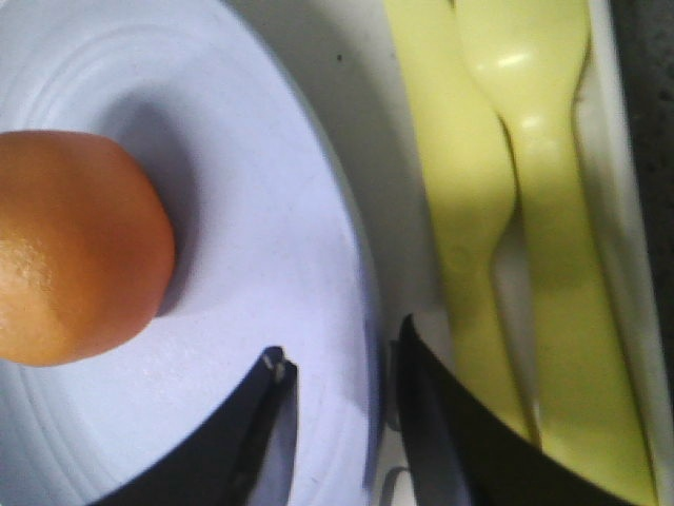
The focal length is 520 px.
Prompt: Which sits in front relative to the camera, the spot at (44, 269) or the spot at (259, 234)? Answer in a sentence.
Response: Pretty sure it's the spot at (44, 269).

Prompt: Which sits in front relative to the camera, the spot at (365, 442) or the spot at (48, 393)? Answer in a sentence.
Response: Pretty sure it's the spot at (365, 442).

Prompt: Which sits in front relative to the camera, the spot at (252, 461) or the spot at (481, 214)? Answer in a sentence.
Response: Pretty sure it's the spot at (252, 461).

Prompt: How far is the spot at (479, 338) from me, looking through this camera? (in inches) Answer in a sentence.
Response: Its depth is about 4.9 inches.

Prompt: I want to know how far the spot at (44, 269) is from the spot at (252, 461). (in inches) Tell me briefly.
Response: approx 3.4 inches

